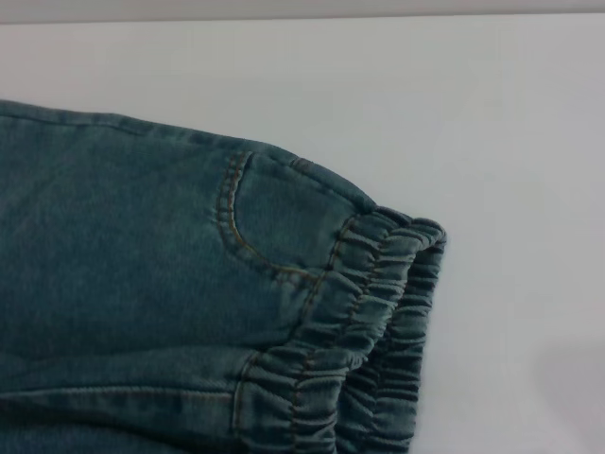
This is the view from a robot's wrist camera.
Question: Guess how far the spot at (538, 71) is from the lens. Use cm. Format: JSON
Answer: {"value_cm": 38}

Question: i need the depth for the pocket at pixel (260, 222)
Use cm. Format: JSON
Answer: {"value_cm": 33}

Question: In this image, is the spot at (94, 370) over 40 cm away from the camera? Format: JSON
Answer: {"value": false}

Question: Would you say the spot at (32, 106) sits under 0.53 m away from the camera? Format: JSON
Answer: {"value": true}

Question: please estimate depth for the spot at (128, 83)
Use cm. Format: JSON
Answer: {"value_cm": 42}

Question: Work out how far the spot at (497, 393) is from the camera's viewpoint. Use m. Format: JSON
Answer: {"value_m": 0.27}

